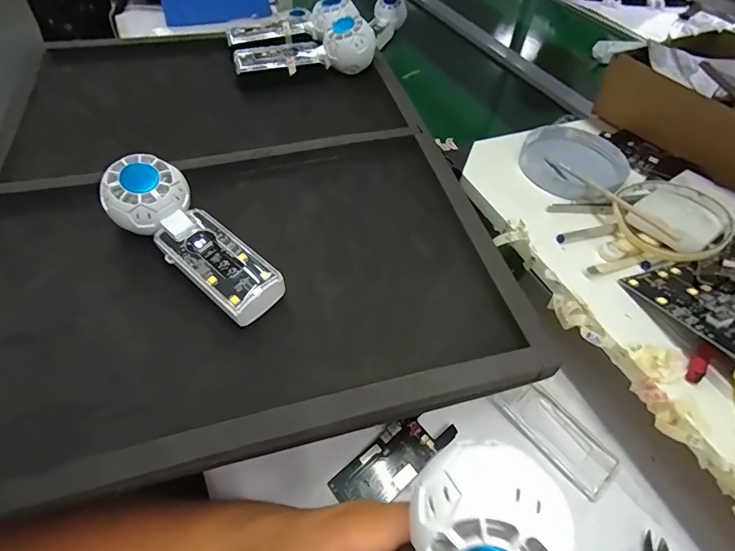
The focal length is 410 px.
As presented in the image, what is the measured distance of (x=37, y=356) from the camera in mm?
291

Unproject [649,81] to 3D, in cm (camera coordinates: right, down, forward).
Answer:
(29.9, -20.5, 43.7)

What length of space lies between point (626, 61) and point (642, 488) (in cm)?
42.4

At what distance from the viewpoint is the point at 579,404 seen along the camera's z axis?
1.154ft

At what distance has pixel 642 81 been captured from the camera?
1.453ft

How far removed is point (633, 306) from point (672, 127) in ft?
0.80

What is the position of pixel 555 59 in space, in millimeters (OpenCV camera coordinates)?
(727, -836, 1590)

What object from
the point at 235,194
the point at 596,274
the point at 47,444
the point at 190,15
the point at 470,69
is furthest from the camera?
the point at 470,69

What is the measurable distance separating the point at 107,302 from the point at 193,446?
15.3cm

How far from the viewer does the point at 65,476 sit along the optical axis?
0.23 metres

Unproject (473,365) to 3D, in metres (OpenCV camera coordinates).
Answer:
(0.072, 0.061, 0.278)

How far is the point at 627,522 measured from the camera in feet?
0.97

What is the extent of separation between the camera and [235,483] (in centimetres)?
29.2

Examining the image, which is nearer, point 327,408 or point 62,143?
point 327,408

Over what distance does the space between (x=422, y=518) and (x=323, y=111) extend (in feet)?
1.75

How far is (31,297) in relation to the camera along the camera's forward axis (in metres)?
0.32

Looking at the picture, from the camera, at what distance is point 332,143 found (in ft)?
1.40

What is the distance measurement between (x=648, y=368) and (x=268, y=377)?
25.6 cm

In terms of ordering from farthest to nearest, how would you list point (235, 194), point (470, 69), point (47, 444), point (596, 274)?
point (470, 69) > point (235, 194) > point (596, 274) > point (47, 444)

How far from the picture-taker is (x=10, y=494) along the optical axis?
21.9cm

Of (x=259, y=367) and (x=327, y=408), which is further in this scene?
(x=259, y=367)

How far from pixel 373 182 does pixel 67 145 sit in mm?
315

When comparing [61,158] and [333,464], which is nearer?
[333,464]
